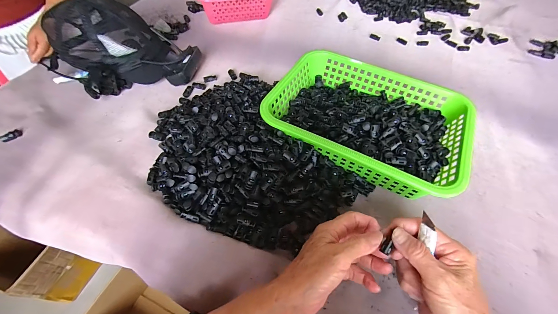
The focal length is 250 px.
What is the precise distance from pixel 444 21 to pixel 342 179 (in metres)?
0.698

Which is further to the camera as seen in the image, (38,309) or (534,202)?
(38,309)

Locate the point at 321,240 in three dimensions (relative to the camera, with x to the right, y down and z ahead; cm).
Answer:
(4.3, 8.5, 25.2)

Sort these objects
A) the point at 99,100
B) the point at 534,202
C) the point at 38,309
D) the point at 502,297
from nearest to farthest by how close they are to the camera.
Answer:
the point at 502,297 < the point at 534,202 < the point at 99,100 < the point at 38,309

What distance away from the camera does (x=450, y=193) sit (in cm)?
30.8

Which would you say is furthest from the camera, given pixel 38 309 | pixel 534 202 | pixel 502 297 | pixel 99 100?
pixel 38 309

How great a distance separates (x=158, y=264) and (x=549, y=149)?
68.4cm

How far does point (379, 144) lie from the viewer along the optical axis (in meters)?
0.364

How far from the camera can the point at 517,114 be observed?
0.508 metres

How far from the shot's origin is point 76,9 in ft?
1.422

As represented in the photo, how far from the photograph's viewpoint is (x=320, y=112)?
0.423 m

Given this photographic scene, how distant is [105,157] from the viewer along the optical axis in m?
0.387

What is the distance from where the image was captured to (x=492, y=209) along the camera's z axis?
0.377 meters

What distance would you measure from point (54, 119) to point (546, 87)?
1040 millimetres

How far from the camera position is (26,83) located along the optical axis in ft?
1.602

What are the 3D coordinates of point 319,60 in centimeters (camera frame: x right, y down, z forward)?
(7.7, -18.6, 47.7)

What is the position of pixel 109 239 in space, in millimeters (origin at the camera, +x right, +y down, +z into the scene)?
(-227, 110, 333)

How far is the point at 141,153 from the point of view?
1.316ft

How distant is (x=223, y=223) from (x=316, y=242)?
0.141 metres

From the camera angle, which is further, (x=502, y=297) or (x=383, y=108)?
(x=383, y=108)

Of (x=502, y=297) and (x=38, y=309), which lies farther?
(x=38, y=309)

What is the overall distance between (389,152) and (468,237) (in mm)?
161

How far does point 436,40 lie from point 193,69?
2.129ft
